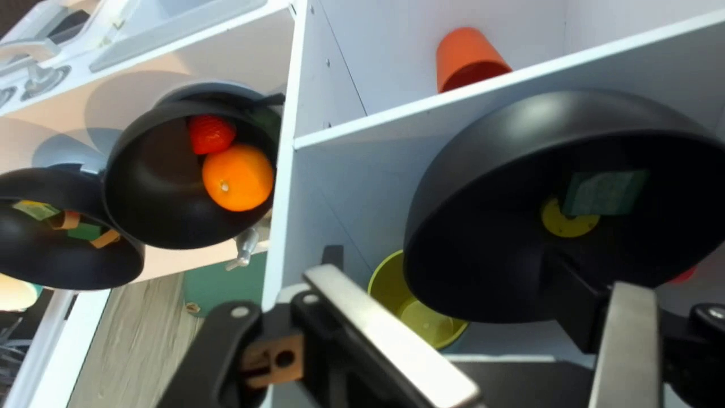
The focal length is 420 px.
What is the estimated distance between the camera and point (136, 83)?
382 millimetres

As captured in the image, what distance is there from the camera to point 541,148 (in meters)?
0.169

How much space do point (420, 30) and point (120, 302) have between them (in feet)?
5.091

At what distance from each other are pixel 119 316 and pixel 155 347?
0.616ft

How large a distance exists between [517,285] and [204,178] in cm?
32.3

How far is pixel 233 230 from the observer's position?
0.466m

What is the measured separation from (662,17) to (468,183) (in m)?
0.214

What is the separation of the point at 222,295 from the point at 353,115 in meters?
1.215

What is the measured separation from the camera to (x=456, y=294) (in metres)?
0.268

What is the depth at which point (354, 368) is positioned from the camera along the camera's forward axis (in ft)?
0.305

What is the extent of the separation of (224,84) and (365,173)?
20.3 cm

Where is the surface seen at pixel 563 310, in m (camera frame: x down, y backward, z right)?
(0.037, -0.147, 0.070)

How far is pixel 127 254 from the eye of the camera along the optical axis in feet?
1.551

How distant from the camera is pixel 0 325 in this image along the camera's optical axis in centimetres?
301.9

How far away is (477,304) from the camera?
27.4 cm

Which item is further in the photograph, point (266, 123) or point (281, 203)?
point (266, 123)

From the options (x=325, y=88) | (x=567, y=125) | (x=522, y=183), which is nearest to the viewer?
(x=567, y=125)

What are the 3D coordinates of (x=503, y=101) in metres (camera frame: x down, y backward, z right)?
(-0.056, -0.219, 0.073)

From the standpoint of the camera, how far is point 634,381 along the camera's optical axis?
0.250 ft

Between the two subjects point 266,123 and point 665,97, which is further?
point 266,123

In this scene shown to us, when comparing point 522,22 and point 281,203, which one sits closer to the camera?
point 281,203

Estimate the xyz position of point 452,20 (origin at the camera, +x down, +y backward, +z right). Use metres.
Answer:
(-0.195, -0.437, 0.092)

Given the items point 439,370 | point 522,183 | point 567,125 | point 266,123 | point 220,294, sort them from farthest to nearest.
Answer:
point 220,294
point 266,123
point 522,183
point 567,125
point 439,370
